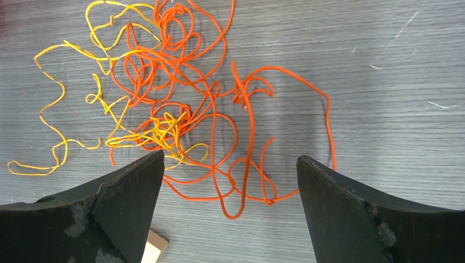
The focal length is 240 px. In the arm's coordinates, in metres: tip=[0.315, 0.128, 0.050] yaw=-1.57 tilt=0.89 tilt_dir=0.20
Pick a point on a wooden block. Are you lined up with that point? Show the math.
Wooden block: pixel (157, 243)
Going straight down, the gripper lands at: (242, 152)
Error right in the image ≈ -0.070 m
Error up in the image ≈ -0.078 m
Image right, in the arm's axes = (cos(yaw), sin(yaw)) = (cos(-1.57), sin(-1.57)) = (0.001, -1.000)
Image up, in the arm's axes = (-sin(yaw), cos(yaw)) = (1.000, 0.001)
Move = error right × image right + error up × image up = -0.070 × (0.001, -1.000) + (-0.078) × (1.000, 0.001) = (-0.078, 0.070) m
Target = tip + move = (0.315, 0.128) + (-0.078, 0.070) = (0.237, 0.198) m
Length of the move = √((-0.078)² + 0.070²) = 0.105 m
Lined up (within 0.02 m)? 0.105 ≥ 0.02, so no
